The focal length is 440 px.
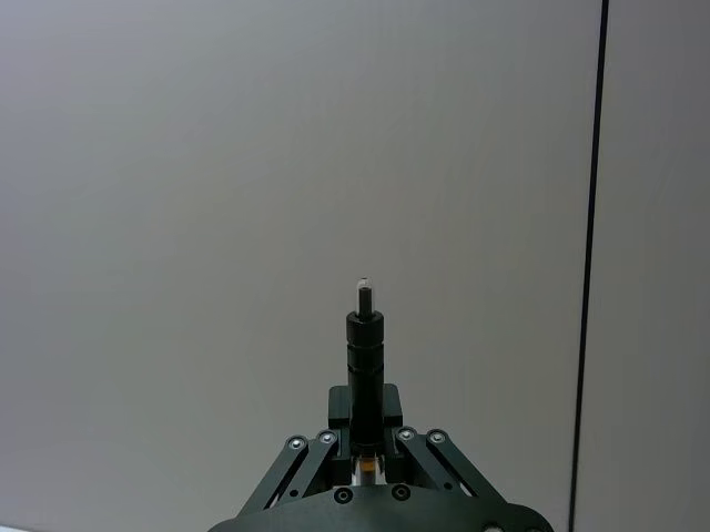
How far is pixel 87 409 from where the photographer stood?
1.409 ft

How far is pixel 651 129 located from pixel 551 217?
78 mm

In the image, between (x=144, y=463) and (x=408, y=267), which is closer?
(x=408, y=267)

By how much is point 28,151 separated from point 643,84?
493 mm

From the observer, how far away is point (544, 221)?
0.30 metres

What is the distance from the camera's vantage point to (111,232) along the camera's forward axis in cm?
38.8

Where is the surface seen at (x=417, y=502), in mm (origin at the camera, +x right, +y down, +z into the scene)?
(14, 51, 94)

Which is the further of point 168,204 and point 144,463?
point 144,463

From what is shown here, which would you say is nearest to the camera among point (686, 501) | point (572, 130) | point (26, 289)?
point (572, 130)

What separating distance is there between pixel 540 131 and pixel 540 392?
0.614 ft

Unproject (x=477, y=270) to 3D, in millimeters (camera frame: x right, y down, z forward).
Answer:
(90, 3, 316)

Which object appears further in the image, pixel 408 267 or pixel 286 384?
pixel 286 384

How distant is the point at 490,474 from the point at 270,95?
0.34 meters

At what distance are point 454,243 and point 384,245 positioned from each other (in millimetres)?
51

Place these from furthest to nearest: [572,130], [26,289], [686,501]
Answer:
1. [26,289]
2. [686,501]
3. [572,130]

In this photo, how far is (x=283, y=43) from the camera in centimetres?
32.1

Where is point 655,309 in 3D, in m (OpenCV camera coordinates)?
(0.204, 0.029, 0.292)

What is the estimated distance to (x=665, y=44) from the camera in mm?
261

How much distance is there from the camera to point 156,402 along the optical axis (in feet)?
1.34

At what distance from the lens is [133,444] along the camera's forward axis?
424 millimetres

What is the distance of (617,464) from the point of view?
1.043 ft

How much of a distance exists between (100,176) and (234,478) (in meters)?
0.30

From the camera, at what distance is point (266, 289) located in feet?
1.18
